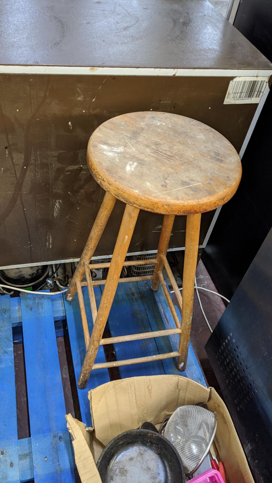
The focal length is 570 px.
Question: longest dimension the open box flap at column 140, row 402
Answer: Around 0.34 m, longest side.

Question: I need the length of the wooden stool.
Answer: It's about 0.69 m long.

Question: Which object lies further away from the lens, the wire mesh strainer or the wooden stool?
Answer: The farther one is the wire mesh strainer.

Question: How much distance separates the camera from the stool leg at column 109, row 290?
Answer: 1.46 m or so.

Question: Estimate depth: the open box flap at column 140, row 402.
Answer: 1.60 m, roughly.

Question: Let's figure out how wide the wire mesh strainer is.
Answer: About 0.14 m across.

